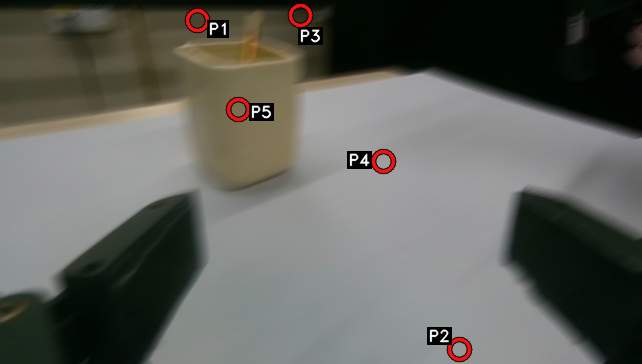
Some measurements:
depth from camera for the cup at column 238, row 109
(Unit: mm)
The cup at column 238, row 109 sits about 250 mm away.

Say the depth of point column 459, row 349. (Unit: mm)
Estimated at 184 mm.

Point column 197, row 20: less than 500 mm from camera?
Nope.

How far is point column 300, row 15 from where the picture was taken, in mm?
I'd say 1678 mm.

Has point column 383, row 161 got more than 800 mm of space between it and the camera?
Nope.

